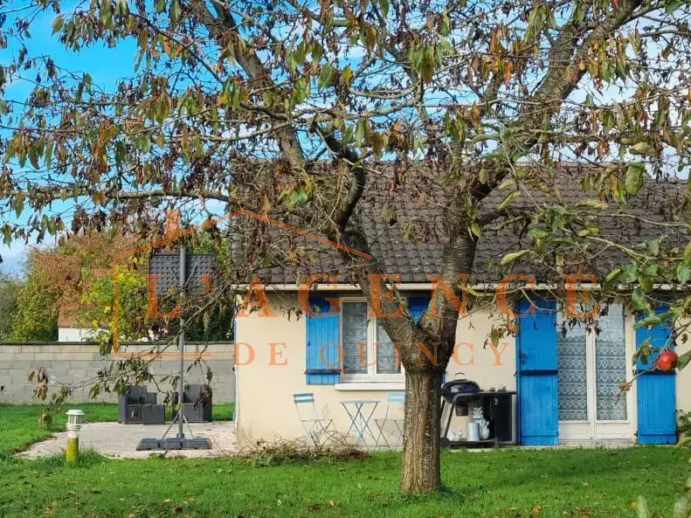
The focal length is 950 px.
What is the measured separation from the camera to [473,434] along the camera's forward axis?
12.3 metres

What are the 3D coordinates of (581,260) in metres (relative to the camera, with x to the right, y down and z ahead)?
(1.67, 0.02, 6.74)

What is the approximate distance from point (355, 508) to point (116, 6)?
4.53m

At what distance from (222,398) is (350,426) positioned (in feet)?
32.6

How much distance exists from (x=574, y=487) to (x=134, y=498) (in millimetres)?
4154

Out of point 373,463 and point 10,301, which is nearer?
point 373,463

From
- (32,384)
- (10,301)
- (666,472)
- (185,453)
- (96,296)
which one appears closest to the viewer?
(666,472)

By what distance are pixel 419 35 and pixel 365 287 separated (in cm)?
534

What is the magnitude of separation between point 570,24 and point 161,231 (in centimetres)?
325

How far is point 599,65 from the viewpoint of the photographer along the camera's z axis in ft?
17.1

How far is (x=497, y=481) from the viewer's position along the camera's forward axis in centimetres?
944

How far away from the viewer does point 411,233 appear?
7.68m

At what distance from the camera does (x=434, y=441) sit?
862 centimetres

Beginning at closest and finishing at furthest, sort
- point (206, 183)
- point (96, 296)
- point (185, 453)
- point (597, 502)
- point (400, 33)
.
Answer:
point (400, 33) → point (206, 183) → point (597, 502) → point (185, 453) → point (96, 296)

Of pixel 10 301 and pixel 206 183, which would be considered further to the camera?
pixel 10 301

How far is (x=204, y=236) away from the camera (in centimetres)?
697

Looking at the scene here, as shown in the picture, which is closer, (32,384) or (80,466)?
(80,466)

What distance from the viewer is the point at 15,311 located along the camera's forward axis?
37.2m

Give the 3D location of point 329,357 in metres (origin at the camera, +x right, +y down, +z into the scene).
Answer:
(-0.20, 1.30, 12.49)

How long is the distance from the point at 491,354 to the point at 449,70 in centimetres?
723

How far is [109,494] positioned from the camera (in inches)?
343

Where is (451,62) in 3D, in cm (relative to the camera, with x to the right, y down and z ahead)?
(65, -120, 586)

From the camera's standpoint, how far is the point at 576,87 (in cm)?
669
